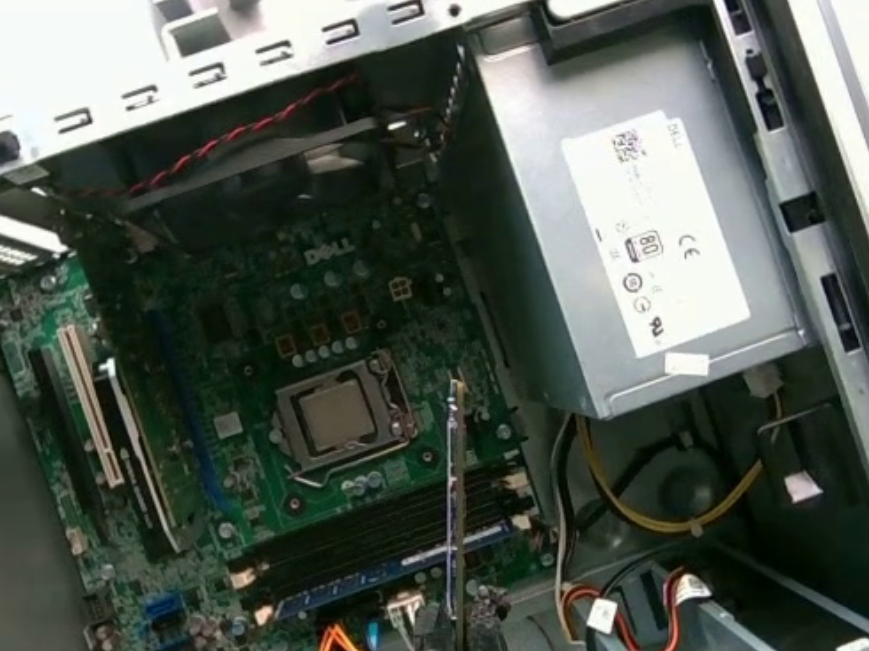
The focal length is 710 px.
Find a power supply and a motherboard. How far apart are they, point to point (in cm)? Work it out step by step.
Power supply: pixel (628, 229), depth ≈ 23.9 cm
Motherboard: pixel (362, 309), depth ≈ 37.6 cm
Difference across the image ≈ 10.2 cm
Depth difference = 37.6 - 23.9 = 13.7 cm
Distance = √(difference across the image² + depth difference²) = √(10.2² + 13.7²) = 17.1 cm
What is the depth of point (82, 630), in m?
0.357
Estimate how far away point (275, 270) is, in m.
0.375
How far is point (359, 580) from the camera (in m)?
0.356
